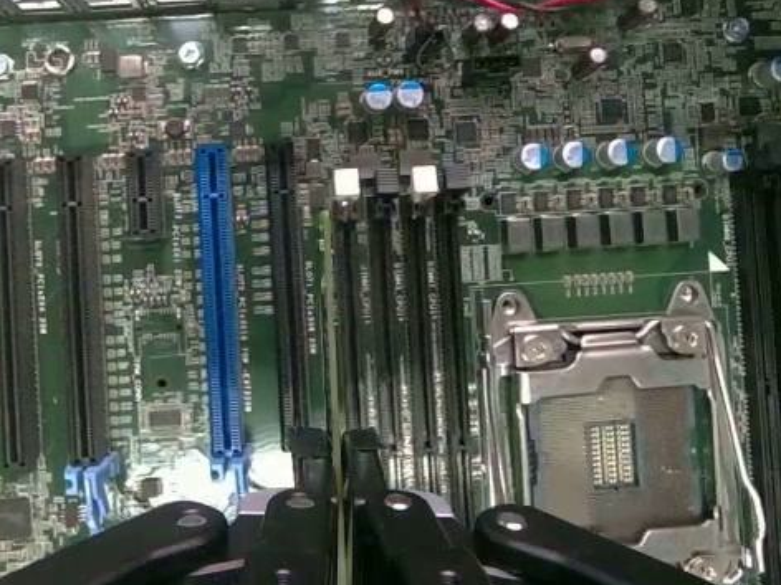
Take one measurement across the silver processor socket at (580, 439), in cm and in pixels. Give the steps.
Physical size: about 7.6 cm
Edges: (489, 444), (735, 431)
Apparent size = sqrt((735 - 489)^2 + (444 - 431)^2) = 246 px
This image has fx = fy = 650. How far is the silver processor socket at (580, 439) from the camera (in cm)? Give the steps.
Depth = focal length * physical size / apparent size = 650 * 7.6 / 246 = 20.1 cm
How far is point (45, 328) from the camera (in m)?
0.195
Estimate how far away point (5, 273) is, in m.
0.193
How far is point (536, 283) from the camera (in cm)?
19.8
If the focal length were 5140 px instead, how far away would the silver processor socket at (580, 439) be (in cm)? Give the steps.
Depth = focal length * physical size / apparent size = 5140 * 7.6 / 246 = 158.8 cm
